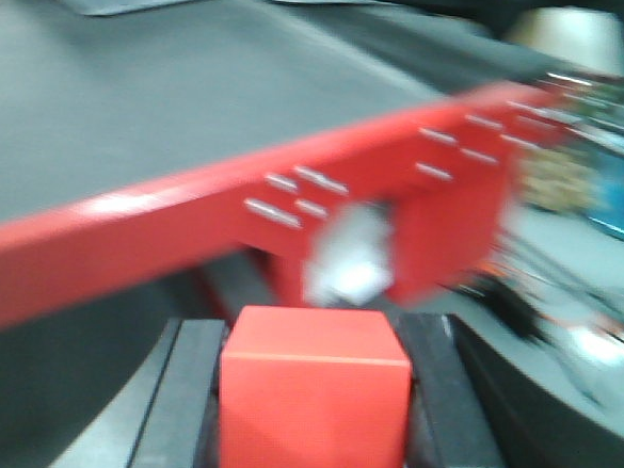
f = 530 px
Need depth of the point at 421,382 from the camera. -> around 8.9 cm
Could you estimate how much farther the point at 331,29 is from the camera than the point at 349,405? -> around 75.4 cm
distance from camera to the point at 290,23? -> around 83.9 cm
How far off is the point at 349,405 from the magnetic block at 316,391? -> around 0.7 cm
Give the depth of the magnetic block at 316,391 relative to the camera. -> around 9.2 cm
